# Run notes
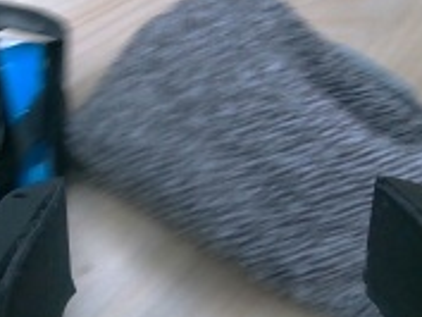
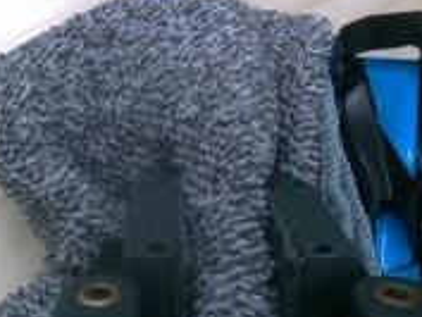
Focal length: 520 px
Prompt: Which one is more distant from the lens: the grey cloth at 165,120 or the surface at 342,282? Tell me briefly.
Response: The grey cloth at 165,120 is further.

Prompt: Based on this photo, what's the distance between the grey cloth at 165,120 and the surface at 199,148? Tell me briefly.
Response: 8 mm or so.

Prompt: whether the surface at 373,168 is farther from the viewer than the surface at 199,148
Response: yes

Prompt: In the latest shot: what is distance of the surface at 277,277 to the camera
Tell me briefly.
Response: 76 mm.

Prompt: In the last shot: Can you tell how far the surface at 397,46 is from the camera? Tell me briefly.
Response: 128 mm or so.

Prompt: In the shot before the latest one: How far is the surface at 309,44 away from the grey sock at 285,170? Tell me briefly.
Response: Approximately 54 mm.

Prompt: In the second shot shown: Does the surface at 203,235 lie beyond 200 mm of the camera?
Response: no

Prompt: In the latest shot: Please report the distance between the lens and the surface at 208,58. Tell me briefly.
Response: Depth: 93 mm.

